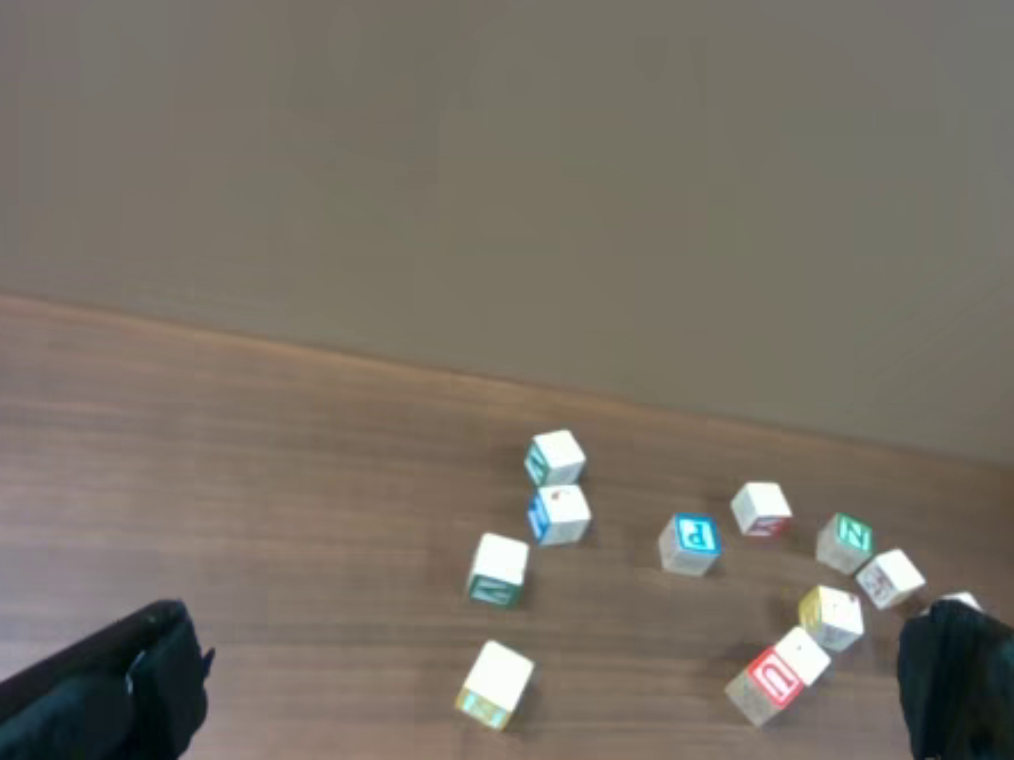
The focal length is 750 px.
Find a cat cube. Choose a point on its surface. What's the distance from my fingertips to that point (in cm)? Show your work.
Where the fingertips would meet: pixel (555, 640), depth ~ 9.5 cm
Cat cube: pixel (502, 669), depth ~ 41.1 cm
Forward = object depth - fingertip depth = 41.1 - 9.5 = 31.6 cm
Right of the fingertips ~ -3.3 cm
Down from the fingertips ~ 12.8 cm
Distance = sqrt(forward**2 + right**2 + down**2) = sqrt(31.6**2 + (-3.3)**2 + 12.8**2) = 34.3 cm
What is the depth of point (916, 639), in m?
0.095
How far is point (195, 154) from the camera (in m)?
0.473
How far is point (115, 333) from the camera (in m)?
0.537
